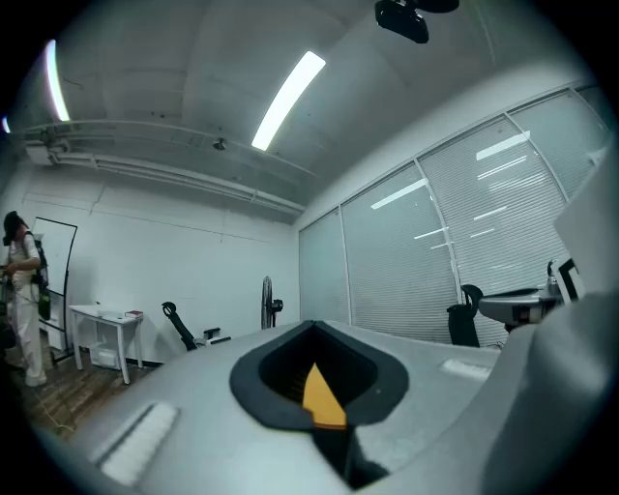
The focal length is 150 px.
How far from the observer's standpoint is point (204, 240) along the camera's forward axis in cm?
189.2

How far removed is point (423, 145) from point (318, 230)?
1.657 metres

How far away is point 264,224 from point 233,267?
932mm

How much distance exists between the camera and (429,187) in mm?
986

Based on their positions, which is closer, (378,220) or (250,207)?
(378,220)

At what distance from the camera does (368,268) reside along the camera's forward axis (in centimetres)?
143.5

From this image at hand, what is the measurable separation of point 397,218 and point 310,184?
1723 mm

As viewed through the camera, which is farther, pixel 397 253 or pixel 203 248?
pixel 203 248

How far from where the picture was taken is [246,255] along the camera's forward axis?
2.214 meters

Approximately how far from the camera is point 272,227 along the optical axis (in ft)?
8.569

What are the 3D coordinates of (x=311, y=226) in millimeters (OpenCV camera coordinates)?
(3, -374, 2320)

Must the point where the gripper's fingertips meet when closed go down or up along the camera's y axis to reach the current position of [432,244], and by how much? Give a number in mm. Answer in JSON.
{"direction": "up", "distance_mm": 100}

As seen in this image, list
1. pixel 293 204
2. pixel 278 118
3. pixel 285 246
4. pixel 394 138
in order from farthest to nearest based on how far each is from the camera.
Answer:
pixel 285 246 → pixel 293 204 → pixel 394 138 → pixel 278 118

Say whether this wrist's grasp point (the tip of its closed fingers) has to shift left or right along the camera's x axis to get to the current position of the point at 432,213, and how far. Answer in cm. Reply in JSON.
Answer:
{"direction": "right", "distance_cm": 98.6}

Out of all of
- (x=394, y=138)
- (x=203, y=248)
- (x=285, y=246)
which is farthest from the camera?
(x=285, y=246)

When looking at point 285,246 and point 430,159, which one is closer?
point 430,159

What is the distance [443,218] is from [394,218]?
44.4 centimetres

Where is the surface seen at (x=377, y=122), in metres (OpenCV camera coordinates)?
(0.846, -1.644, 1.425)

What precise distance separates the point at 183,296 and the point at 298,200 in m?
2.491

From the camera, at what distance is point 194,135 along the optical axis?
1.458 meters

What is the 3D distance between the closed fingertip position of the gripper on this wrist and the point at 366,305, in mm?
1492

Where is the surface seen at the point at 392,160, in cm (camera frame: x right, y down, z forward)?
(84.5, -93.8, 128.3)

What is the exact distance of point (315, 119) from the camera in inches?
66.47

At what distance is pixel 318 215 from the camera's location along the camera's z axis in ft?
7.143

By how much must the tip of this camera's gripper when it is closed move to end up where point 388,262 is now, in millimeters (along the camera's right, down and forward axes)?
(709, 64, 1165)

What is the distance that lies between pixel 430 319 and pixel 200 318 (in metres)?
2.576

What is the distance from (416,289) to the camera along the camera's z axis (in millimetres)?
1035
